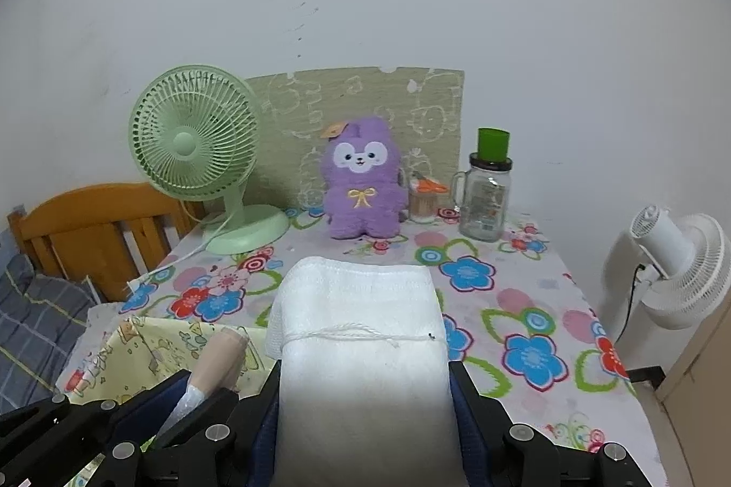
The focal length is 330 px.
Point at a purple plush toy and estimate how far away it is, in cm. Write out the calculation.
Pixel: (364, 199)
Opposite edges: (325, 180), (397, 176)
Size in pixels = √((397 − 325)² + (180 − 176)²) = 72 px
Physical size ≈ 12.4 cm
Distance from the camera = focal length × physical size ÷ size in pixels = 330 × 12.4 ÷ 72 = 56.8 cm
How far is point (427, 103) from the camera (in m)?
0.55
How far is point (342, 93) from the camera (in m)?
0.55
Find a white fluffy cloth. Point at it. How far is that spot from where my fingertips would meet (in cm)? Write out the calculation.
Where the fingertips would meet: at (372, 375), depth ≈ 12.9 cm
White fluffy cloth: at (367, 417), depth ≈ 9.6 cm
Forward = object depth − fingertip depth = 9.6 − 12.9 = -3.3 cm
Right of the fingertips ≈ -0.2 cm
Down from the fingertips ≈ 0.4 cm
Total distance = √(forward² + right² + down²) = √((-3.3)² + (-0.2)² + 0.4²) = 3.3 cm
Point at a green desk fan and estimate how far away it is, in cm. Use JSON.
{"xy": [194, 122], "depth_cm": 36.9}
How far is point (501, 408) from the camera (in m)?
0.09
